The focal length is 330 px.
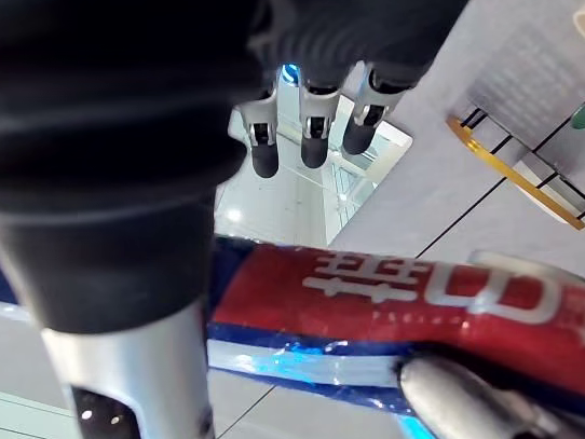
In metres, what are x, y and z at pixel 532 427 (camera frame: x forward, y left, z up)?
(0.065, -0.049, -0.042)

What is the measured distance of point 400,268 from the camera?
9.4cm

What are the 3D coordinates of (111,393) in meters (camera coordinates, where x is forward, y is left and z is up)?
(0.062, 0.036, -0.035)

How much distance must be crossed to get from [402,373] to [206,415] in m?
0.050

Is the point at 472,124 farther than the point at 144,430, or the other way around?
the point at 472,124

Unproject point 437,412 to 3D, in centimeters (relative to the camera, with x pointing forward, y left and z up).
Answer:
(7.2, -3.3, -4.4)

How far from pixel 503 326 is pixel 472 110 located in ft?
1.993

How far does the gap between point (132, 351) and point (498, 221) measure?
0.805 metres

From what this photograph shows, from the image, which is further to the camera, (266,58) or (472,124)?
(472,124)

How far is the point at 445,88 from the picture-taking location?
57.1cm

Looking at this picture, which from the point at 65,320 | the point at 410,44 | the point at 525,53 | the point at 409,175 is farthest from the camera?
the point at 409,175

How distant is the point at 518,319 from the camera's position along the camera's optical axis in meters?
0.078

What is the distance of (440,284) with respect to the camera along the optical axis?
8.6cm

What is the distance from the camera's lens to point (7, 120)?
4.4 cm

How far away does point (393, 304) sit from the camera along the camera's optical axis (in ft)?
0.281

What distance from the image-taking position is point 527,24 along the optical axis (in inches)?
20.39

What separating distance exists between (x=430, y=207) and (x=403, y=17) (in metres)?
0.671

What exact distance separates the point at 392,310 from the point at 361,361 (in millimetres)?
16

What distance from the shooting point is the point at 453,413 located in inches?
2.77

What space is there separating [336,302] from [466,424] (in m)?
0.039

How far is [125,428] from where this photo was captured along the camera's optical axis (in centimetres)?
6.2

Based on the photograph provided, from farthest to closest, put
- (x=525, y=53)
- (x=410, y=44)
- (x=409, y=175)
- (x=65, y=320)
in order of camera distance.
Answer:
(x=409, y=175) → (x=525, y=53) → (x=410, y=44) → (x=65, y=320)

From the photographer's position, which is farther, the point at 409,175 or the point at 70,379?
the point at 409,175
